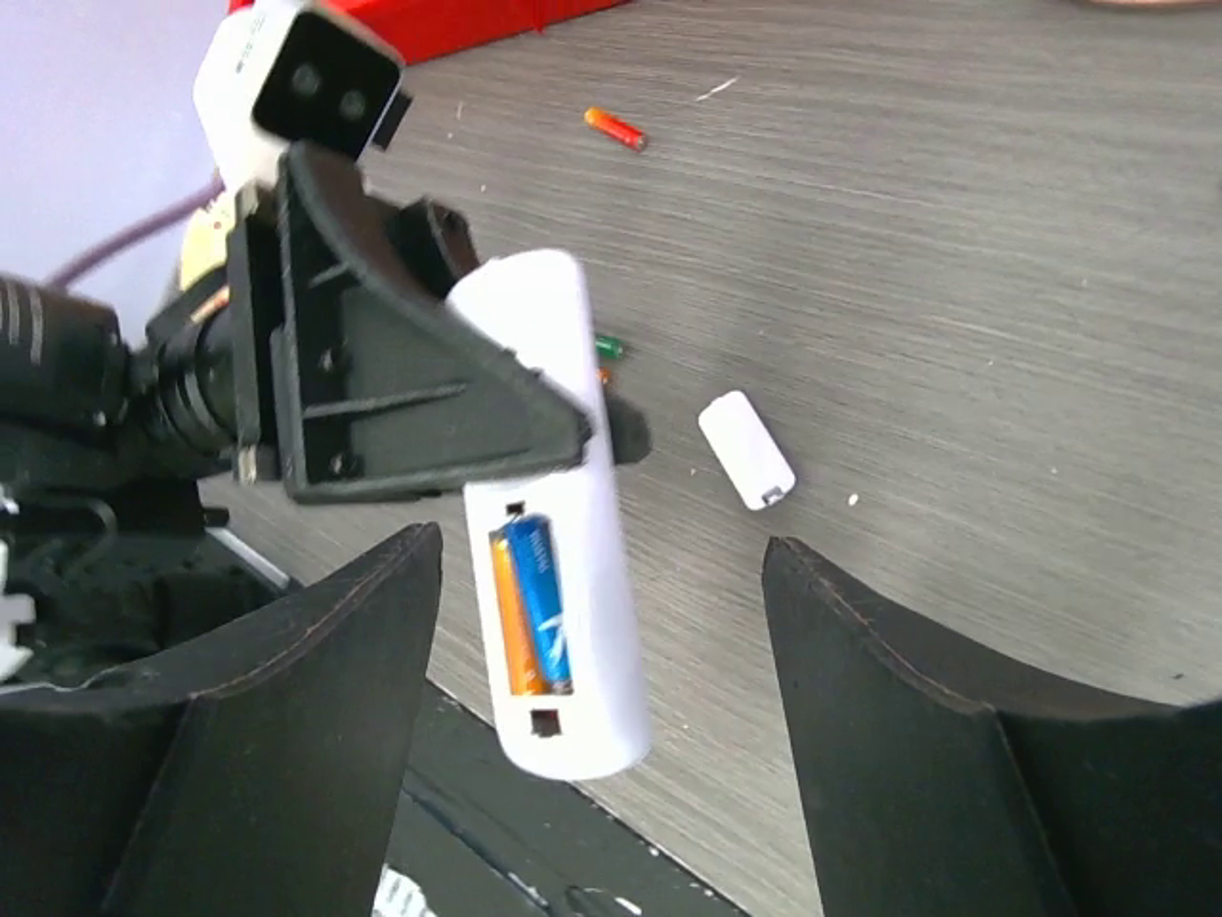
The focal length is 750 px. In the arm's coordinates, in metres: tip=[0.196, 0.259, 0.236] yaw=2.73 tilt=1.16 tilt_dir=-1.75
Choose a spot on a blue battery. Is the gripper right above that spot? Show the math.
Blue battery: pixel (527, 535)
Going straight down, the gripper lands at: (836, 593)
Gap right in the picture ≈ -0.037 m
Gap up in the picture ≈ 0.007 m
Picture right, in the arm's axes = (cos(yaw), sin(yaw)) = (cos(2.73), sin(2.73)) = (-0.916, 0.400)
Picture up, in the arm's axes = (-sin(yaw), cos(yaw)) = (-0.400, -0.916)
Move = gap right × picture right + gap up × picture up = -0.037 × (-0.916, 0.400) + 0.007 × (-0.400, -0.916) = (0.031, -0.021) m
Target = tip + move = (0.196, 0.259) + (0.031, -0.021) = (0.227, 0.238) m
Distance to move = √(0.031² + (-0.021)²) = 0.037 m
Lined up (within 0.02 m)? 0.037 ≥ 0.02, so no
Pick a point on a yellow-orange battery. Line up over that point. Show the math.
Yellow-orange battery: pixel (527, 682)
Going straight down, the gripper lands at: (836, 593)
Gap right in the picture ≈ -0.043 m
Gap up in the picture ≈ -0.030 m
Picture right, in the arm's axes = (cos(yaw), sin(yaw)) = (cos(2.73), sin(2.73)) = (-0.916, 0.400)
Picture up, in the arm's axes = (-sin(yaw), cos(yaw)) = (-0.400, -0.916)
Move = gap right × picture right + gap up × picture up = -0.043 × (-0.916, 0.400) + (-0.030) × (-0.400, -0.916) = (0.051, 0.010) m
Target = tip + move = (0.196, 0.259) + (0.051, 0.010) = (0.247, 0.269) m
Distance to move = √(0.051² + 0.010²) = 0.052 m
Lined up already (within 0.02 m)? 0.052 ≥ 0.02, so no
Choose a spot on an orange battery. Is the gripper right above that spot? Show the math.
Orange battery: pixel (604, 123)
Going straight down, the gripper lands at: (836, 593)
Gap right in the picture ≈ -0.108 m
Gap up in the picture ≈ 0.265 m
Picture right, in the arm's axes = (cos(yaw), sin(yaw)) = (cos(2.73), sin(2.73)) = (-0.916, 0.400)
Picture up, in the arm's axes = (-sin(yaw), cos(yaw)) = (-0.400, -0.916)
Move = gap right × picture right + gap up × picture up = -0.108 × (-0.916, 0.400) + 0.265 × (-0.400, -0.916) = (-0.007, -0.286) m
Target = tip + move = (0.196, 0.259) + (-0.007, -0.286) = (0.189, -0.027) m
Distance to move = √((-0.007)² + (-0.286)²) = 0.286 m
Lined up (within 0.02 m)? 0.286 ≥ 0.02, so no
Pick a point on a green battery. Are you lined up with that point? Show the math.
Green battery: pixel (613, 344)
Going straight down, the gripper lands at: (836, 593)
Gap right in the picture ≈ -0.107 m
Gap up in the picture ≈ 0.133 m
Picture right, in the arm's axes = (cos(yaw), sin(yaw)) = (cos(2.73), sin(2.73)) = (-0.916, 0.400)
Picture up, in the arm's axes = (-sin(yaw), cos(yaw)) = (-0.400, -0.916)
Move = gap right × picture right + gap up × picture up = -0.107 × (-0.916, 0.400) + 0.133 × (-0.400, -0.916) = (0.045, -0.165) m
Target = tip + move = (0.196, 0.259) + (0.045, -0.165) = (0.241, 0.094) m
Distance to move = √(0.045² + (-0.165)²) = 0.171 m
Lined up (within 0.02 m)? 0.171 ≥ 0.02, so no
